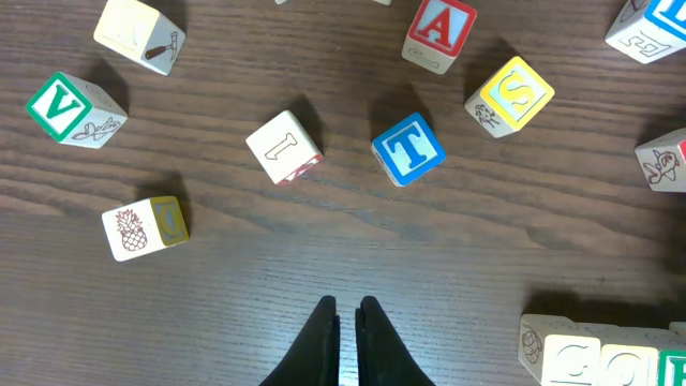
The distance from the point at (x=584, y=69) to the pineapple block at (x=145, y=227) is 27.8 cm.
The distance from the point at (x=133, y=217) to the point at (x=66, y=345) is 11.8 cm.
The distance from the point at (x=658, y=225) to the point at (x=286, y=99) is 24.5 cm.
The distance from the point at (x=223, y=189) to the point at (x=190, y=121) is 4.9 cm.
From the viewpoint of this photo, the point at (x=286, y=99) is 22.1 cm away.
